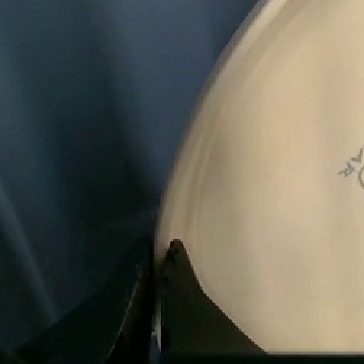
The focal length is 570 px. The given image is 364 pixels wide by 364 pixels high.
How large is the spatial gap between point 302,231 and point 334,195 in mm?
15

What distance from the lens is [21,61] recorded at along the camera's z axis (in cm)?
20.4

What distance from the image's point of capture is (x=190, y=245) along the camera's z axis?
0.156 metres

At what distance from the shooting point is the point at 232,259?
16.9 cm

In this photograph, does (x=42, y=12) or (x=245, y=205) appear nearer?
(x=245, y=205)

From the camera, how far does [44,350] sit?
7.8cm

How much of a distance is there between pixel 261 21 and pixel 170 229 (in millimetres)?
55

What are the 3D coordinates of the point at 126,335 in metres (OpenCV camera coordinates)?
(-0.008, 0.023, 0.087)

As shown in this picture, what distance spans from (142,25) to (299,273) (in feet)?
0.337

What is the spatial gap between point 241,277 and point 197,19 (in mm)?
95

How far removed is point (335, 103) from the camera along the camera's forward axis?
16.2 centimetres

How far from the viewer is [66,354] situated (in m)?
0.076

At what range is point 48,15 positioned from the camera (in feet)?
0.645

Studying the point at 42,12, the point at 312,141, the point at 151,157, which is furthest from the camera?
the point at 151,157

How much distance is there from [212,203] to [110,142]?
0.078 m

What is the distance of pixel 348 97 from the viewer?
6.40 inches

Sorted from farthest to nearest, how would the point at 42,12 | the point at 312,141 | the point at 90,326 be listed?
the point at 42,12 → the point at 312,141 → the point at 90,326

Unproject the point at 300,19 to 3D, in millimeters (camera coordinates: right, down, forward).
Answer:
(30, -41, 142)

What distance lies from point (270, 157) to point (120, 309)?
0.259ft

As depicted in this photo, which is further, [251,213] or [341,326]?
[341,326]

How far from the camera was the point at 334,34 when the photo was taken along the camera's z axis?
5.88 inches

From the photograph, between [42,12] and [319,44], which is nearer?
[319,44]

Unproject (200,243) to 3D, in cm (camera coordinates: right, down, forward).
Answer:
(0.5, 1.7, 15.9)
